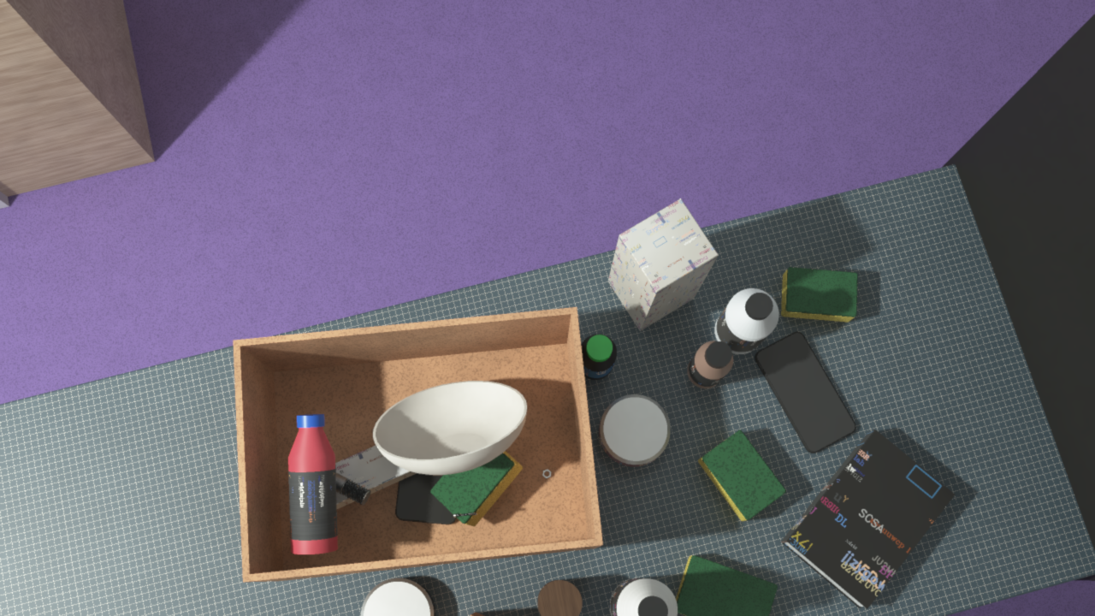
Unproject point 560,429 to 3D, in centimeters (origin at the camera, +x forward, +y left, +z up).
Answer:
(141.3, -1.6, -15.0)

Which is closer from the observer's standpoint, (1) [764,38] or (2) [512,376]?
(2) [512,376]

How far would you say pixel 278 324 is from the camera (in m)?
2.258

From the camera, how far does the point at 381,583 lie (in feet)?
4.401

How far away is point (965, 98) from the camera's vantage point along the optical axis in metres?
2.379

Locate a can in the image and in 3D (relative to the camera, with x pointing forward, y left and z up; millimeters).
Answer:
(634, 430), at (1382, -104, -147)

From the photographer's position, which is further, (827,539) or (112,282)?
(112,282)

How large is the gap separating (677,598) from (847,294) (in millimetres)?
424

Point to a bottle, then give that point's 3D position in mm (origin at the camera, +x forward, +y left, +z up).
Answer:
[747,320], at (1327, -230, -14)

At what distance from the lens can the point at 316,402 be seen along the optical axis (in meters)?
1.418

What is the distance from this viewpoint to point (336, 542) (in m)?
1.273

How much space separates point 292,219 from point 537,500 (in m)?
1.119

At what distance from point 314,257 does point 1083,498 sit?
1468 mm

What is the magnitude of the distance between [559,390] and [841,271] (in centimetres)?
38.0

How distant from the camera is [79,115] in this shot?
206.4 centimetres

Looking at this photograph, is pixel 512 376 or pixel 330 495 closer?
pixel 330 495

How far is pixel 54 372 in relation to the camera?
2.232m

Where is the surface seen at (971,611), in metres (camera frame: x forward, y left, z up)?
(2.147, -0.791, -0.566)

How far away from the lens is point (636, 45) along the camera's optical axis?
239.9 cm
